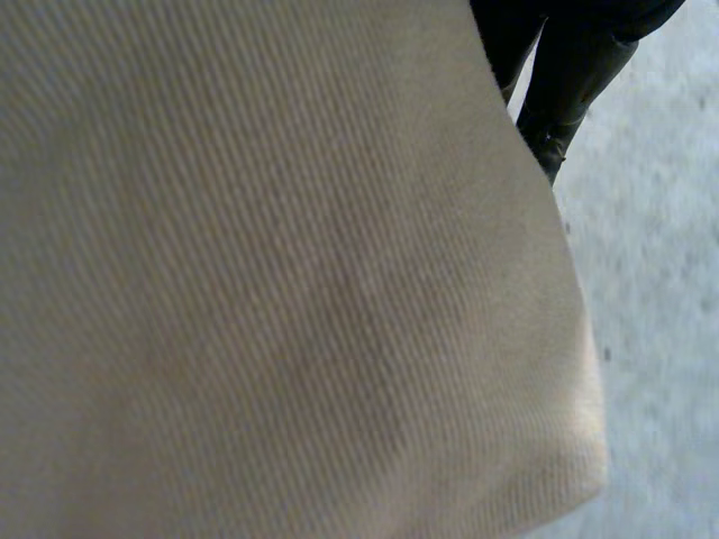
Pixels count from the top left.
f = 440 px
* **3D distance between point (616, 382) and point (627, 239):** 14.7cm
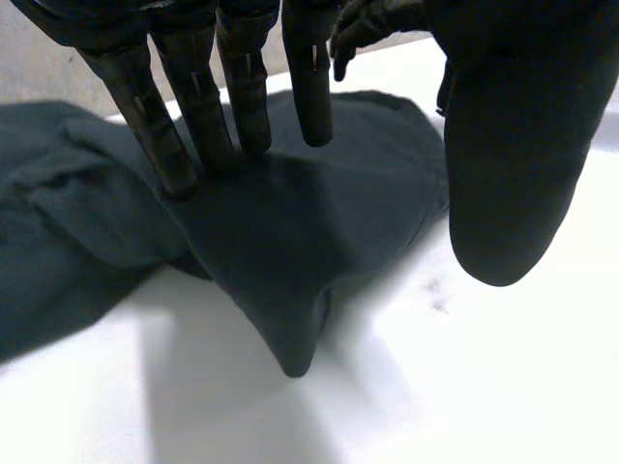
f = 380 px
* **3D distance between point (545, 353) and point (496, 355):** 2.5cm
